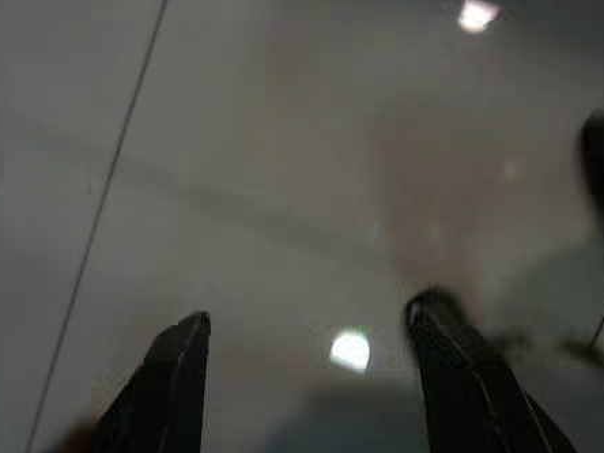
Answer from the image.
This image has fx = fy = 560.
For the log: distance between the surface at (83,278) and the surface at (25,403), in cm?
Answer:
About 22.4 centimetres
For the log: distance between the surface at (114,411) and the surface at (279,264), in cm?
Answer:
About 59.5 centimetres
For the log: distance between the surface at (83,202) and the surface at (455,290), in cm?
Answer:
About 49.0 centimetres
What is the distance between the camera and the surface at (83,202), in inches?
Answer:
About 29.0 inches
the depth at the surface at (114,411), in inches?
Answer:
About 3.1 inches
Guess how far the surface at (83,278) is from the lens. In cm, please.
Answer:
About 73.4 centimetres
